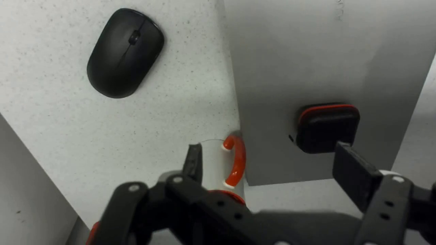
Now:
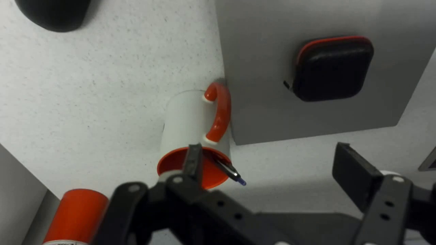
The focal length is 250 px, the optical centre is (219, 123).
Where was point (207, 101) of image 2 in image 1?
[226, 149]
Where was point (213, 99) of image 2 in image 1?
[230, 148]
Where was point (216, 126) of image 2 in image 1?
[233, 173]
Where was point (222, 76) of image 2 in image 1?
[238, 129]
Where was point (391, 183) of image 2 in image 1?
on the gripper
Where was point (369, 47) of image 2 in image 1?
[356, 113]
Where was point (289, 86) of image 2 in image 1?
[293, 139]
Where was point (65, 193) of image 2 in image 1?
[95, 223]
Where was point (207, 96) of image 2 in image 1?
[226, 146]
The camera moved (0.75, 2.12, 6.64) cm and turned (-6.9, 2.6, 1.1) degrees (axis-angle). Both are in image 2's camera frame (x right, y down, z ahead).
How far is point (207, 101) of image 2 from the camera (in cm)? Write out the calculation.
In image 1: (226, 149)
Lens distortion: small
With the camera's turn undone = (226, 149) rotated by (6.9, -2.6, -1.1) degrees = (215, 119)
Shift in y = 119 - 101 = 18 px
Pixels from centre = 119 - 123 = -4 px
Depth = (focal length * move down - pixels from centre * move ahead) / shift = (250 * 2.12 - (-4) * 6.64) / 18 = (530 - (-26.56)) / 18 = 556.56 / 18 = 30.9 cm
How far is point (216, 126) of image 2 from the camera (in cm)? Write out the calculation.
In image 1: (233, 173)
Lens distortion: small
With the camera's turn undone = (233, 173) rotated by (6.9, -2.6, -1.1) degrees = (222, 142)
Shift in y = 142 - 126 = 16 px
Pixels from centre = 142 - 123 = 19 px
Depth = (focal length * move down - pixels from centre * move ahead) / shift = (250 * 2.12 - 19 * 6.64) / 16 = (530 - 126.16) / 16 = 403.84 / 16 = 25.2 cm
